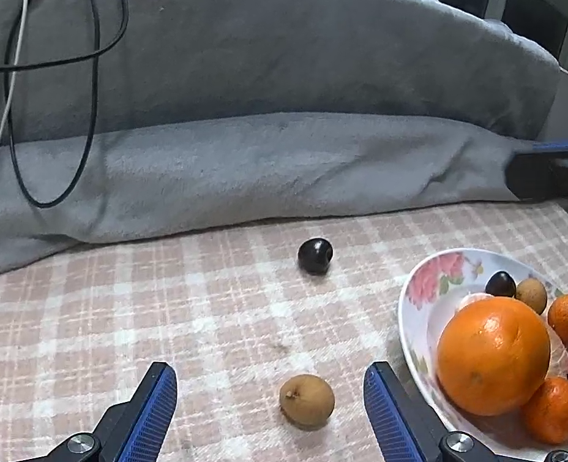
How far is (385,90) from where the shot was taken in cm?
33.0

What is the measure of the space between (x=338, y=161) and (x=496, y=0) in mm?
1449

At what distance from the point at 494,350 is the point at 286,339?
0.118m

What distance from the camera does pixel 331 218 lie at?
1.047 ft

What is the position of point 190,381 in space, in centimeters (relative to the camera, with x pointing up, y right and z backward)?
(-7.9, -5.0, -18.3)

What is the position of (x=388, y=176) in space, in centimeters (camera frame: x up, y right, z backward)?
(5.1, 9.5, -33.2)

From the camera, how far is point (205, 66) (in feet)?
0.851

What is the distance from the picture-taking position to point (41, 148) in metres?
0.227

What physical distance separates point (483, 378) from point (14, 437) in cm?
23.5

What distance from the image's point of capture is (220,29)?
24.5cm

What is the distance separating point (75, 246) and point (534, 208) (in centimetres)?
51.6

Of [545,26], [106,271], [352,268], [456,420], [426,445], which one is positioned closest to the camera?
[426,445]

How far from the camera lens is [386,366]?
11.0cm

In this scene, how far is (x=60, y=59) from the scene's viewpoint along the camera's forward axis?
0.209 meters

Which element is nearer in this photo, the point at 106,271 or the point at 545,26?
the point at 106,271

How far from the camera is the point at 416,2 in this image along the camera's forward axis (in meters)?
0.281

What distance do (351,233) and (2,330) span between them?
0.881 feet

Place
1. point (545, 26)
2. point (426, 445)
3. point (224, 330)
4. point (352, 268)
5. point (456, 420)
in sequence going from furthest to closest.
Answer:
point (545, 26)
point (352, 268)
point (224, 330)
point (456, 420)
point (426, 445)

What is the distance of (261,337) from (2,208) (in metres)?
0.200

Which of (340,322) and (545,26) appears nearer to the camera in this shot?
(340,322)

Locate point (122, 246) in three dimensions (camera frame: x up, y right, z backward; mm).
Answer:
(-9, -117, -254)

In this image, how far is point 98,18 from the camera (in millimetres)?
190
